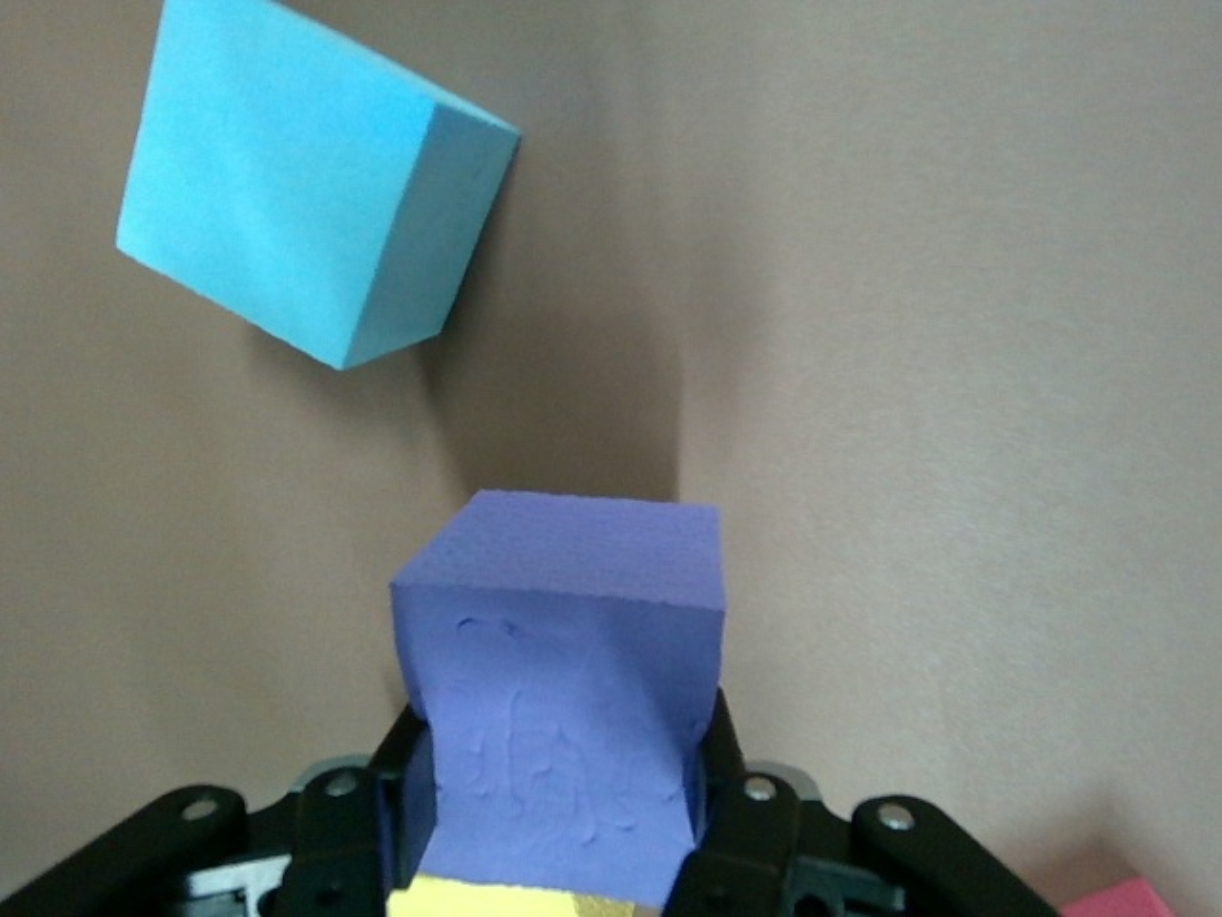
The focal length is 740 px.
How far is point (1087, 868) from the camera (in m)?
0.240
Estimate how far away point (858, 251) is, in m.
0.192
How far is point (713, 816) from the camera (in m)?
0.110
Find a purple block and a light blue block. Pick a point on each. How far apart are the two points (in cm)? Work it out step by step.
Purple block: at (558, 619), depth: about 12.6 cm
Light blue block: at (312, 186), depth: about 15.1 cm
Difference in the image plane: about 9.9 cm
Depth difference = 15.1 - 12.6 = 2.5 cm
Straight-line distance = sqrt(difference in the image plane^2 + depth difference^2) = sqrt(9.9^2 + 2.5^2) = 10.2 cm
